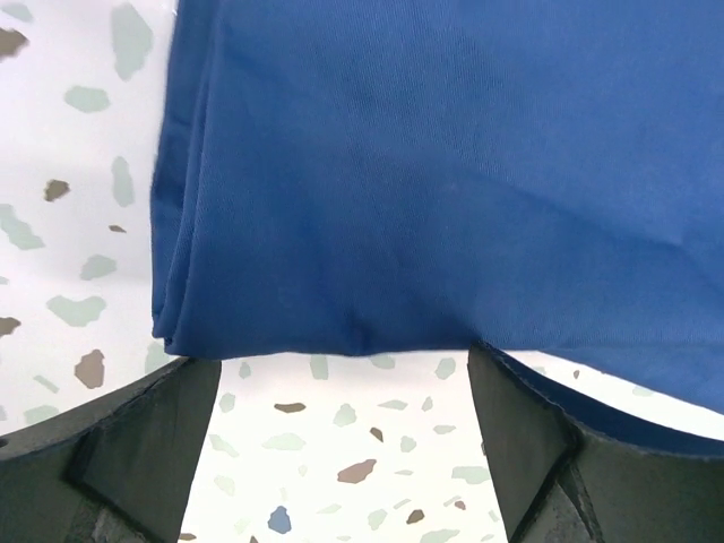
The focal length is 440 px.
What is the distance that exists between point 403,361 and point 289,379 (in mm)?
52

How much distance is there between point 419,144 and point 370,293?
0.06 meters

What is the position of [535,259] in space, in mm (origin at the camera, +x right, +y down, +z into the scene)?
(62, -6, 163)

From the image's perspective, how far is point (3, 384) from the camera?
7.33 inches

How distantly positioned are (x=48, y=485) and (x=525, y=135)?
15.5cm

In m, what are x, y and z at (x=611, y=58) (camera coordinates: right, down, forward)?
(0.081, -0.072, 0.145)

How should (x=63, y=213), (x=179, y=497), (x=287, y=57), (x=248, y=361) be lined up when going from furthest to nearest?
1. (x=248, y=361)
2. (x=63, y=213)
3. (x=287, y=57)
4. (x=179, y=497)

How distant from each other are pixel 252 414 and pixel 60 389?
0.08 m

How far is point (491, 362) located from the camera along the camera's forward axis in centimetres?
12.3

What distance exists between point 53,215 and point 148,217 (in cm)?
3.4

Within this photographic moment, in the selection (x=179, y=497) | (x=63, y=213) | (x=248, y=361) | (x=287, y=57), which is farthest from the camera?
(x=248, y=361)

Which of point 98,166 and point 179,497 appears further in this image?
point 98,166

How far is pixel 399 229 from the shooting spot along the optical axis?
0.514ft

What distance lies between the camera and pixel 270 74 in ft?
0.45

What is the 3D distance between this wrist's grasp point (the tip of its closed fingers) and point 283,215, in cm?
4.9

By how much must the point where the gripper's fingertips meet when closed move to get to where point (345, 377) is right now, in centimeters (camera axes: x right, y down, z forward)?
(-0.3, 2.2, 5.1)

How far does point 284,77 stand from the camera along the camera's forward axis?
0.455 ft

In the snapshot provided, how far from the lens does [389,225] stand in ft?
0.51

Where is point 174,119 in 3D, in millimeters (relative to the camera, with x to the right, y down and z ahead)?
(-64, -52, 145)

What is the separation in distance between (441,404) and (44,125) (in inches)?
7.62

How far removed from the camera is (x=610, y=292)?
168 mm

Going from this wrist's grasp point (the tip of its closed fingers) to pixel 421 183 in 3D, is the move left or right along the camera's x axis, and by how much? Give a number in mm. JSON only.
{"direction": "right", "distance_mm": 26}

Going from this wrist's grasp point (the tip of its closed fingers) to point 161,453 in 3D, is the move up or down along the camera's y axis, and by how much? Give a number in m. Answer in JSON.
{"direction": "down", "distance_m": 0.018}

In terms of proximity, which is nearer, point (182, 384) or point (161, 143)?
point (182, 384)

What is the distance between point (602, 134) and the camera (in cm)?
15.3

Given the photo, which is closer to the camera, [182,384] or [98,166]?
[182,384]

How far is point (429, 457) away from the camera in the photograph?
0.734 feet
